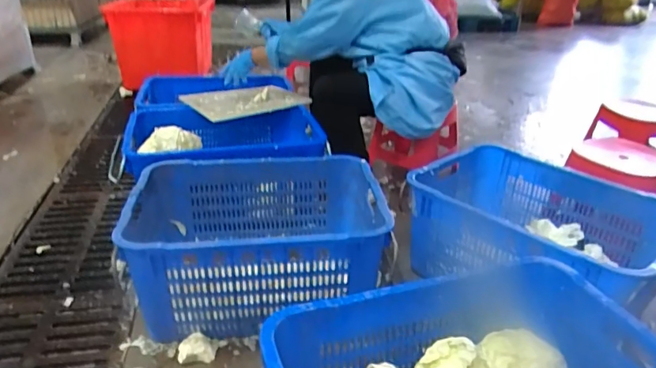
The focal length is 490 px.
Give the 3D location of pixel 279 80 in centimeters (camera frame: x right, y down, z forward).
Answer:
(-22.2, -47.1, 226.0)

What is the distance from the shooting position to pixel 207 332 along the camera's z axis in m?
1.169

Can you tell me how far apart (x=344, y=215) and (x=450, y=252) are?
32.9 cm

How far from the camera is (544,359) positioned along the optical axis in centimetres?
93.8

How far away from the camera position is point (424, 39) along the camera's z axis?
1.739 metres

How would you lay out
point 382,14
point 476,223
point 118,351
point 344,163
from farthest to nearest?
point 382,14 → point 344,163 → point 476,223 → point 118,351

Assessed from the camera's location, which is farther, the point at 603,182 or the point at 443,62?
the point at 443,62

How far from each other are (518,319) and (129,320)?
3.020 ft

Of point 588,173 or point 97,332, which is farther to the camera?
point 588,173

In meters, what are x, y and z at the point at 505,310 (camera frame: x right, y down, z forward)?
(0.366, 0.262, 1.021)

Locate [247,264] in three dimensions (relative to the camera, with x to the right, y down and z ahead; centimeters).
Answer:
(-17.5, 17.5, 107.8)

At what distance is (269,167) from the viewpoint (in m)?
1.438

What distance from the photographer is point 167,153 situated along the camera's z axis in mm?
1413

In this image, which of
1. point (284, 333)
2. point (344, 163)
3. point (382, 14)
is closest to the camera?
point (284, 333)

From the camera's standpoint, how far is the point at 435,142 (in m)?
2.217

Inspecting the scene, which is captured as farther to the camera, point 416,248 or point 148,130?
point 148,130

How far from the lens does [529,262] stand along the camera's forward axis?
101.7 cm

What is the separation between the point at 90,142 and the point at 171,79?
0.596 m

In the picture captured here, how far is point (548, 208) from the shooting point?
1.546 meters

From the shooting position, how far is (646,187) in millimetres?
1325

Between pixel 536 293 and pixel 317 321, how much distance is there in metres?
0.467

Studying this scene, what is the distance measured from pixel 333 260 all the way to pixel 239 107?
91.6 centimetres

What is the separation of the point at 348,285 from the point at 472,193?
73.3cm
